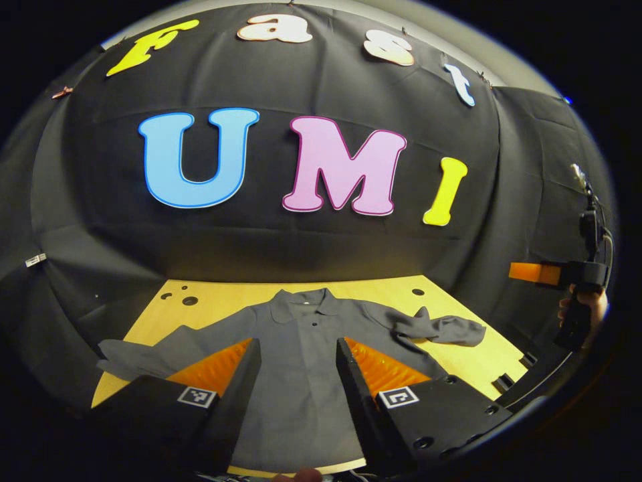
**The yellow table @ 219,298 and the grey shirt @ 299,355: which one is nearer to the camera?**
the grey shirt

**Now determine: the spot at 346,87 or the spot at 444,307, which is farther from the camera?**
the spot at 444,307

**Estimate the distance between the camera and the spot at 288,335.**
around 0.517 m

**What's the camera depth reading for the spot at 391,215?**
around 0.685 m

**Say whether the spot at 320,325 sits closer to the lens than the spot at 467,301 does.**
yes

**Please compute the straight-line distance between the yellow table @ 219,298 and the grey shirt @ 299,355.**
around 0.345 m

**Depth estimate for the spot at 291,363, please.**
around 0.420 m

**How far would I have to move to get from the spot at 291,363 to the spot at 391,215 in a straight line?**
around 0.579 m

